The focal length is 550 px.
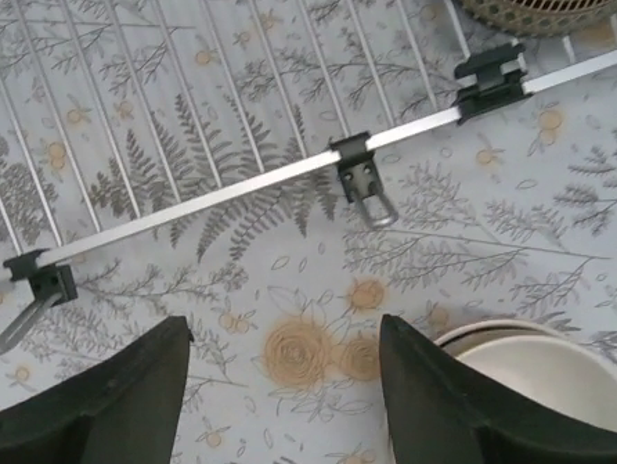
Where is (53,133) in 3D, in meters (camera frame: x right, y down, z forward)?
(-0.159, -0.061, 0.334)

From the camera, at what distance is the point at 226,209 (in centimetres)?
33.0

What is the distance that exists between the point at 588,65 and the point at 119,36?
25.6cm

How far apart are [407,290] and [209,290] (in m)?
0.120

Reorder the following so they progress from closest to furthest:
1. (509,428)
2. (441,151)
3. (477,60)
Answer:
(509,428) < (477,60) < (441,151)

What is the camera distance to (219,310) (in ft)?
1.092

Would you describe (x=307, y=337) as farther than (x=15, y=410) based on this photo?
Yes

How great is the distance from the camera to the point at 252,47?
12.87 inches

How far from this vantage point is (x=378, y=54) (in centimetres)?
32.4

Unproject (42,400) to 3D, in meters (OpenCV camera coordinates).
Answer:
(-0.043, 0.027, 0.085)

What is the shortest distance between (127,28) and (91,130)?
6.6 cm

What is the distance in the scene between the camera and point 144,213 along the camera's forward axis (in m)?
0.333

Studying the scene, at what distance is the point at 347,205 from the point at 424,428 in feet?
0.772

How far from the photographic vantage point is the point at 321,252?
329 millimetres

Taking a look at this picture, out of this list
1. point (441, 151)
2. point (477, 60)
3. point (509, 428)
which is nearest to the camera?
point (509, 428)

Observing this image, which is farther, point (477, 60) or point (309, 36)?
point (309, 36)

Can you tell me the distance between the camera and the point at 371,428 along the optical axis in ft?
1.086

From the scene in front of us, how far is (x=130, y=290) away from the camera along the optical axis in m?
0.335

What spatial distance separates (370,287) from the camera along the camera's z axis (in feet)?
1.077

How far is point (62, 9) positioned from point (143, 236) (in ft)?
0.479

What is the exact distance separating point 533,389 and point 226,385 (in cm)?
18.1

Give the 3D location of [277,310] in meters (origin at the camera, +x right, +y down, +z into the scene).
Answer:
(-0.019, 0.048, 0.331)
